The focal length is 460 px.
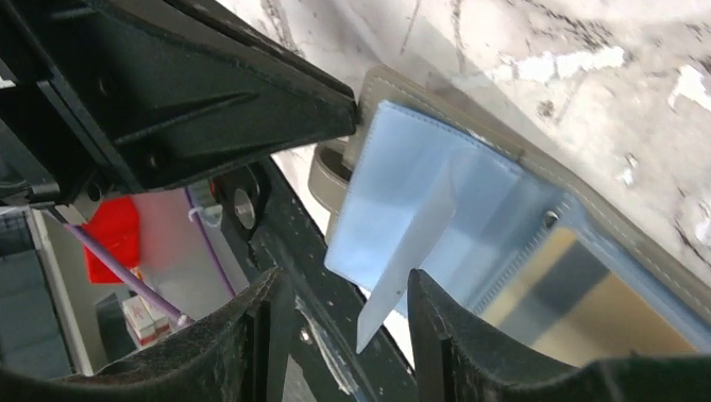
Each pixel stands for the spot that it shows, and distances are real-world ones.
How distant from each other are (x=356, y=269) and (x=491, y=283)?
64 millimetres

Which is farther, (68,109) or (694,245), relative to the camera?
(68,109)

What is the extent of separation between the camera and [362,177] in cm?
16.9

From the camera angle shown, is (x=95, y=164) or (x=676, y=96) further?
(x=95, y=164)

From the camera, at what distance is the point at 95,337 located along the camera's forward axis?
6.044 ft

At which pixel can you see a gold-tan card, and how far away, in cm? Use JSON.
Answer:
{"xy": [603, 301], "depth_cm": 12.9}

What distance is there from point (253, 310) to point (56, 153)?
92 millimetres

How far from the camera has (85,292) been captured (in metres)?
1.943

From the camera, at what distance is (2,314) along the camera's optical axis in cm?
174.5

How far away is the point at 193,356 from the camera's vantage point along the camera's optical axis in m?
0.078

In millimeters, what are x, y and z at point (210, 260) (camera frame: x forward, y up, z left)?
(454, -58, 142)

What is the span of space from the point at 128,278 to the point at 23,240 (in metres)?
2.132

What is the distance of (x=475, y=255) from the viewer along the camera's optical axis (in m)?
0.162

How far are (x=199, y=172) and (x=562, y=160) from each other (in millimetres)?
123

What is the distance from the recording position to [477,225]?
0.516 ft

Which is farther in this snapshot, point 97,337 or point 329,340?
point 97,337

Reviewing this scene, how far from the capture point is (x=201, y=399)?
0.231 feet

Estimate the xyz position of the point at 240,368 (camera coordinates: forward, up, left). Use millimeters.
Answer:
(91, -33, 23)
